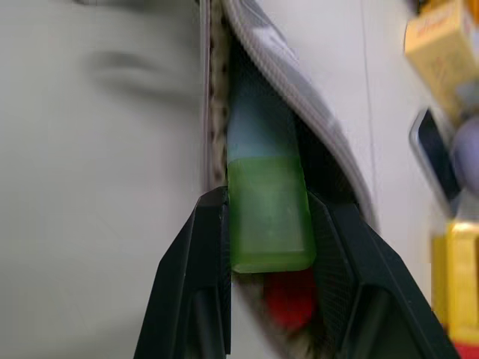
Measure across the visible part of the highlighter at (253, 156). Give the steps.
True span ≈ 2.4 cm
Edges: (226, 158), (298, 155)
Apparent span = sqrt((298 - 226)^2 + (158 - 155)^2) = 72 px
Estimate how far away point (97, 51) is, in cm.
14.3
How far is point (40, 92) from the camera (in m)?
0.125
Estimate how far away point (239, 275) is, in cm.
9.6
